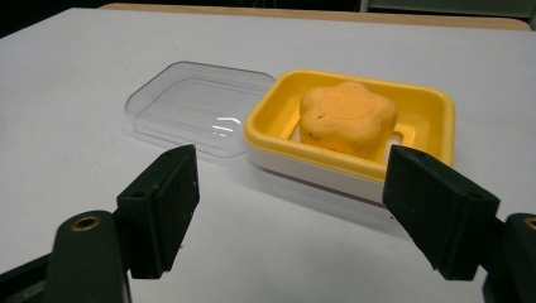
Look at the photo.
the lid depth from viewpoint:
270 mm
gripper opening for the yellow soap:
61 mm
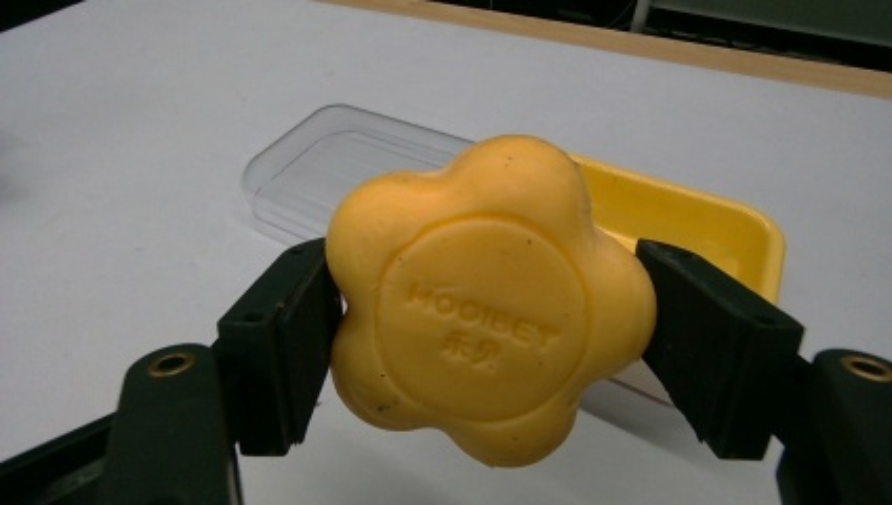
the yellow soap depth from viewpoint:
73 mm
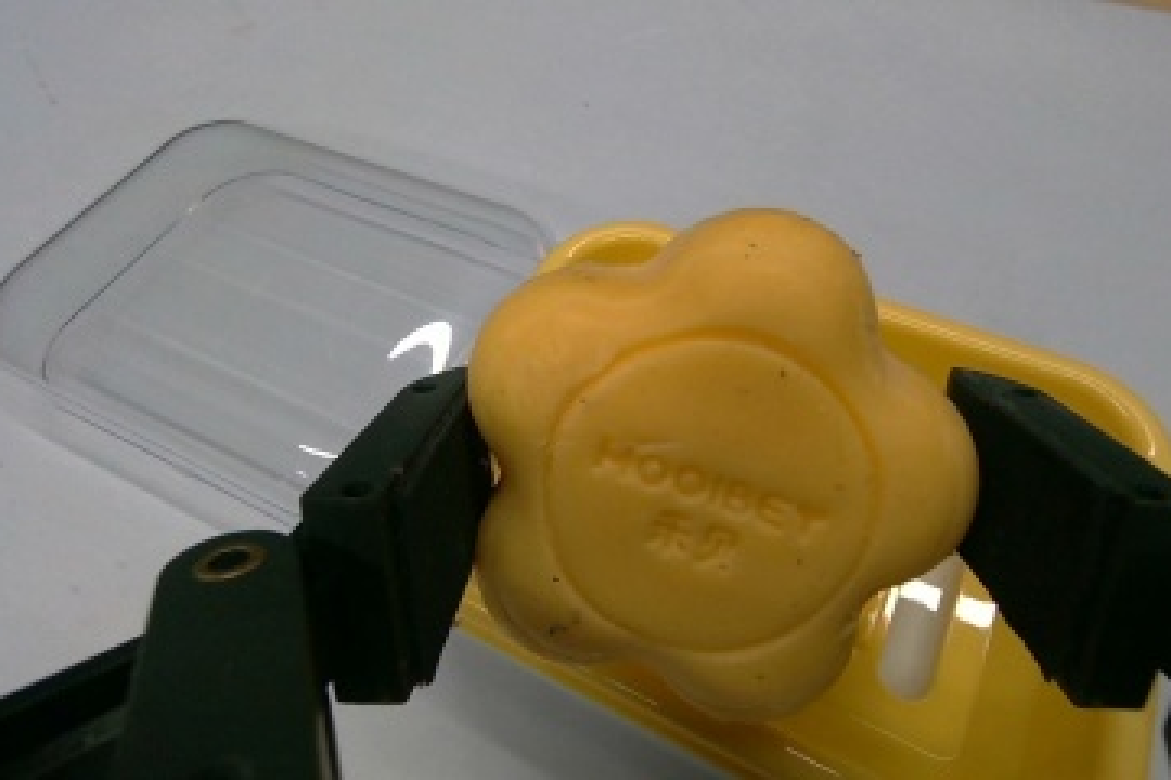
the yellow soap depth from viewpoint:
73 mm
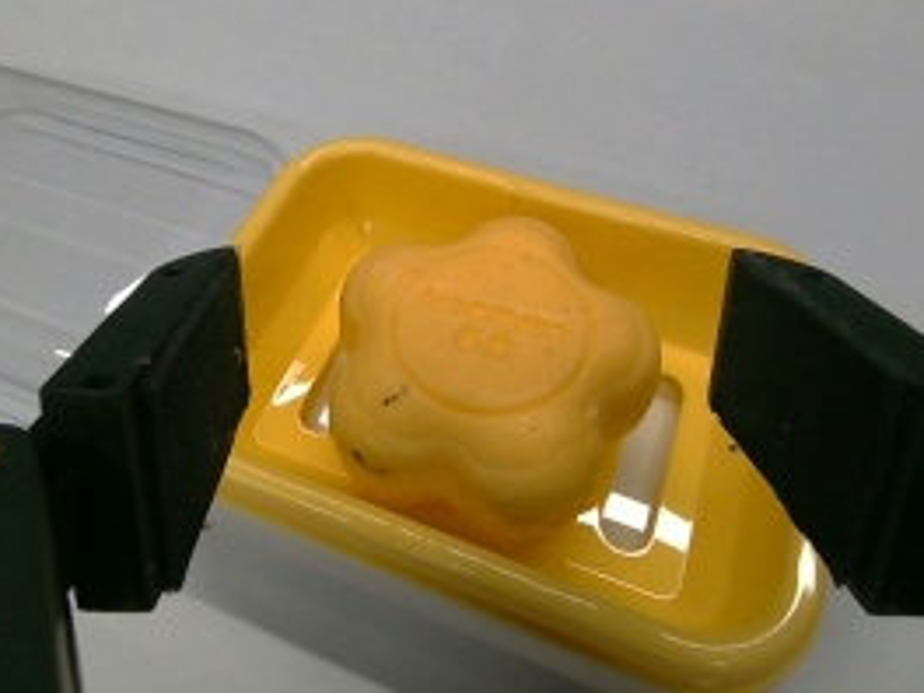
the yellow flower-shaped soap depth from viewpoint:
135 mm
